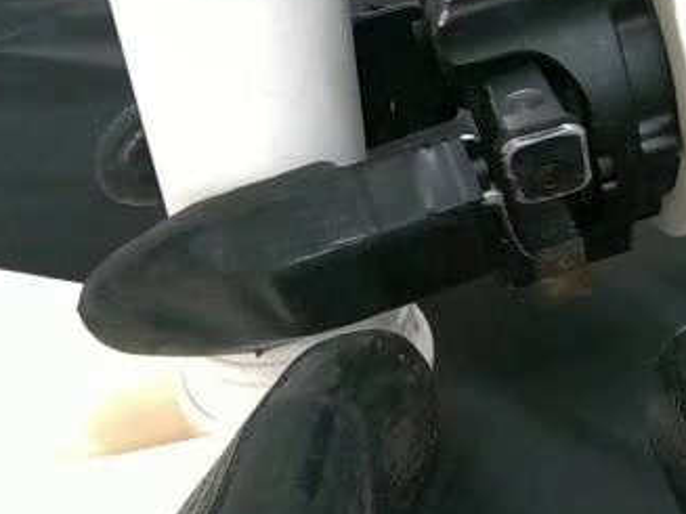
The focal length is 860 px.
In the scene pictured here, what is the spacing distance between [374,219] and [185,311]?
0.110 feet

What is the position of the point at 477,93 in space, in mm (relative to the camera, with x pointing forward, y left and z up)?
(125, -20, 24)

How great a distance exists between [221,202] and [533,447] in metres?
0.09

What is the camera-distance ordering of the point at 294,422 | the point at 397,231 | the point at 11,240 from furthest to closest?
the point at 11,240
the point at 397,231
the point at 294,422

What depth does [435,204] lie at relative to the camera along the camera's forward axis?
0.396 feet

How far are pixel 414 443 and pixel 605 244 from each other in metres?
0.06

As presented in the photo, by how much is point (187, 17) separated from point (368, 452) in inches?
3.06

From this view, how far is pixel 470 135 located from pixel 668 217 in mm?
40

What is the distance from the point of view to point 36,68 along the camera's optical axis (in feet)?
1.10

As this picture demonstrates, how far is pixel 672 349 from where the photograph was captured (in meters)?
0.10

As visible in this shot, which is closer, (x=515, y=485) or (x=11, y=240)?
(x=515, y=485)

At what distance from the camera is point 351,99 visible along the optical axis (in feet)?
0.46

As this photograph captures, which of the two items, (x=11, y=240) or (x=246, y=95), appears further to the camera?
(x=11, y=240)

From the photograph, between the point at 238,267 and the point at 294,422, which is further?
the point at 238,267

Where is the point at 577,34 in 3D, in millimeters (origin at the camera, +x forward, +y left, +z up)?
(122, -34, 32)

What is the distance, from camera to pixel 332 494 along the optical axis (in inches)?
2.62

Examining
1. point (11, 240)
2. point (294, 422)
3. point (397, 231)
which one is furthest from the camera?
point (11, 240)

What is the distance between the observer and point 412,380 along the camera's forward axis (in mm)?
96

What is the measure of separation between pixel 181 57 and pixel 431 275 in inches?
1.92

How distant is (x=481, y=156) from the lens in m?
0.12

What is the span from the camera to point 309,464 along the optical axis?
0.223 ft

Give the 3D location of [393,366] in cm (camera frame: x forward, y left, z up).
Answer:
(9.2, -0.5, -1.2)

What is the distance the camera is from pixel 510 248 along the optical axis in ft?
0.41
